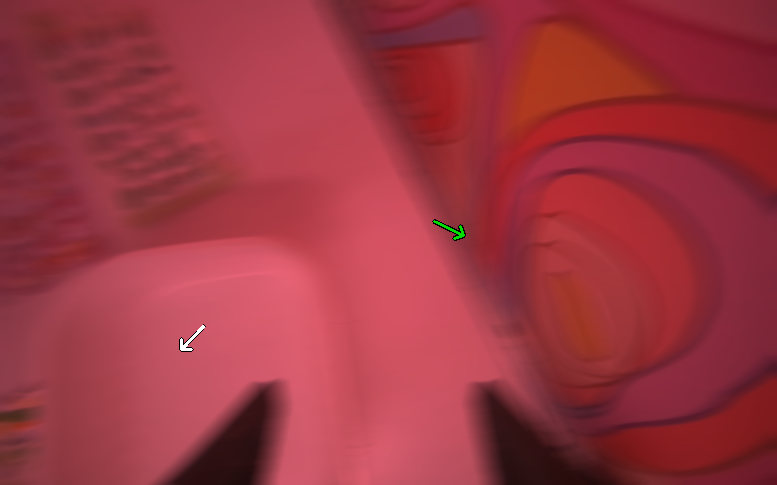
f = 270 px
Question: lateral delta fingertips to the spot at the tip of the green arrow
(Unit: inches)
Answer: Right by 4 inches.

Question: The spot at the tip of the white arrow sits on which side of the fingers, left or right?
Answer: Left.

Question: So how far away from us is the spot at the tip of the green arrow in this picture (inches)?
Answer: 13 inches.

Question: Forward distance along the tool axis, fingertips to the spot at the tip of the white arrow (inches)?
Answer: 4 inches.

